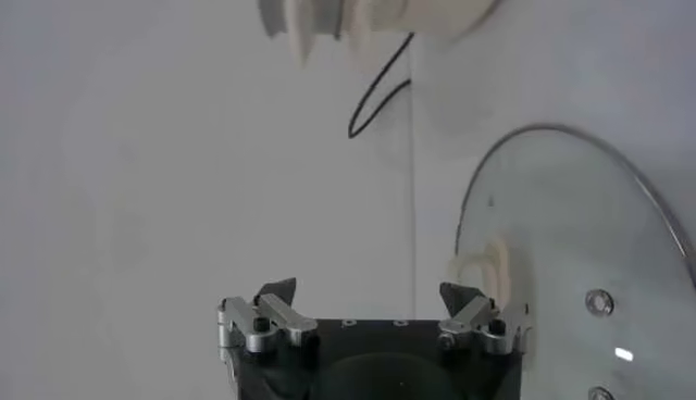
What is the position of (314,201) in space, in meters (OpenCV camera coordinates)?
(-0.059, 0.000, 0.601)

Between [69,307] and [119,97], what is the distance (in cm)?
34.4

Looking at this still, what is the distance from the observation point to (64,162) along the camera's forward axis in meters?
0.57

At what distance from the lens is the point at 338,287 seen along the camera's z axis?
23.52 inches

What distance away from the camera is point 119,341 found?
56.2cm

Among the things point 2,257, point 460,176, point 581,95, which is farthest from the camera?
point 2,257

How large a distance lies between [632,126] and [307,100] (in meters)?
0.49

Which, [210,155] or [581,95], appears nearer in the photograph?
[581,95]

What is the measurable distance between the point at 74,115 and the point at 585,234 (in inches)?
27.70

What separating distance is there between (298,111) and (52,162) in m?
0.40

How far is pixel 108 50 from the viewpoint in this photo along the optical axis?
0.58 meters

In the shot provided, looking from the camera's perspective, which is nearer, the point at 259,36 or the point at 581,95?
the point at 581,95

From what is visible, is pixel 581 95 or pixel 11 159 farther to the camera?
pixel 11 159

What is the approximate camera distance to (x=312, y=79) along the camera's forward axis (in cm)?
60.9

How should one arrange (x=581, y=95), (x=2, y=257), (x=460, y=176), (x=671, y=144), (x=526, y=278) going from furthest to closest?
(x=2, y=257) > (x=460, y=176) > (x=526, y=278) > (x=581, y=95) > (x=671, y=144)

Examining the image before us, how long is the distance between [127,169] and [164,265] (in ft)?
0.55

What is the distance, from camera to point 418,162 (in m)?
0.58

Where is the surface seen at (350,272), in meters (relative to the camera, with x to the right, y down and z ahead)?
(0.001, 0.118, 0.601)

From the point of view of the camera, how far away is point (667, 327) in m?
0.18

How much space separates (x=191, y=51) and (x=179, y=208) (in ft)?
0.85

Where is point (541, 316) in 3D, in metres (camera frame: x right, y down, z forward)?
(0.142, 0.086, 0.264)

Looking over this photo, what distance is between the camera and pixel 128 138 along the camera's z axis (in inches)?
22.62

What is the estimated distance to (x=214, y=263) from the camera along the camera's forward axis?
0.58 m
